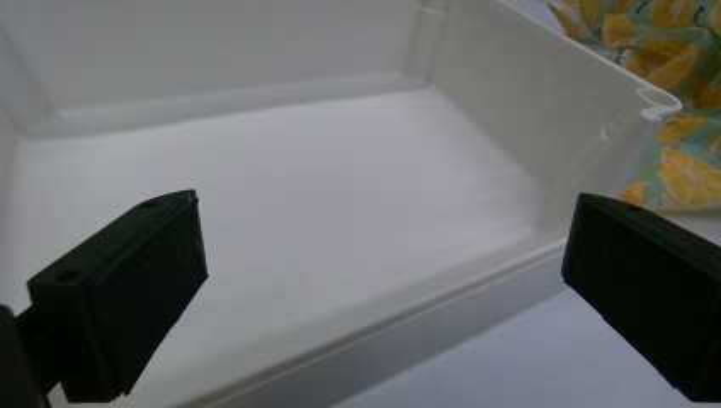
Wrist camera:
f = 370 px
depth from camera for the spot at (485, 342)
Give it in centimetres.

Approx. 16.2 cm.

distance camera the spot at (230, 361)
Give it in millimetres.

Approx. 141 mm.

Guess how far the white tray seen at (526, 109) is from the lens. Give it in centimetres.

Approx. 23.4 cm.

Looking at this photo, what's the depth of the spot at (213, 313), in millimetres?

Approx. 152 mm.

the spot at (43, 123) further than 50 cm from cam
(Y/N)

N.

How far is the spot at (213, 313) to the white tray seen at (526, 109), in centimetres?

Approx. 21.3 cm.

